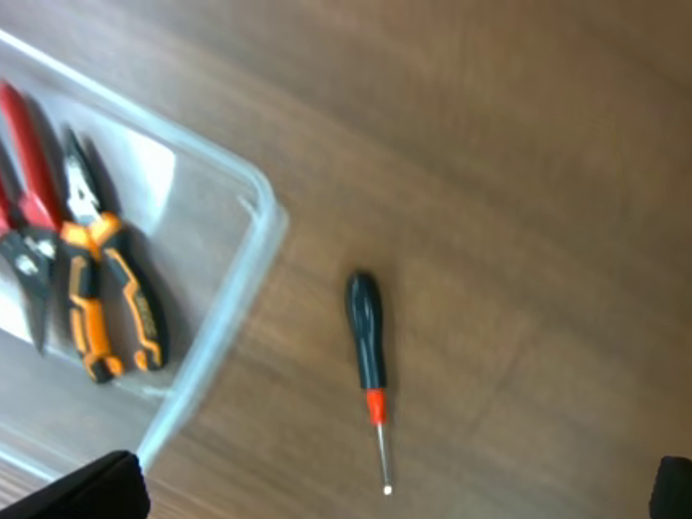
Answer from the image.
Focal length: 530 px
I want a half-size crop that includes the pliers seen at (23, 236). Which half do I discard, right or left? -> Right.
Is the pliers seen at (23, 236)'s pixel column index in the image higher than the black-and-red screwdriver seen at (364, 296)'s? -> No.
